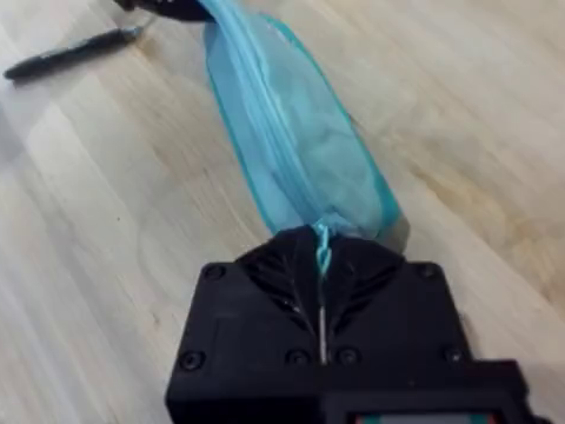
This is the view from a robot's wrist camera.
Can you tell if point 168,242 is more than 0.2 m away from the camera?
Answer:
Yep
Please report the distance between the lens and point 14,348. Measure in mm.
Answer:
360
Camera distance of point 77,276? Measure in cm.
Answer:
36.2
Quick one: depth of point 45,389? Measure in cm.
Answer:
34.1
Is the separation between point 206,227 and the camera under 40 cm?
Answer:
Yep
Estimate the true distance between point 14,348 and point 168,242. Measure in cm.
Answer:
14.9
